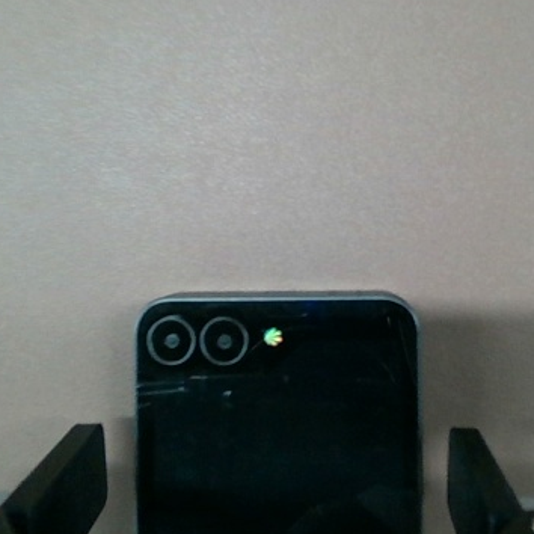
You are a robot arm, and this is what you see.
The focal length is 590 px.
Prompt: I'd like to know the vertical offset, gripper frame, from my fingers' line to the slim black phone located at (278, 424). Tell me briefly.
Response: Offset is 1.3 cm up.

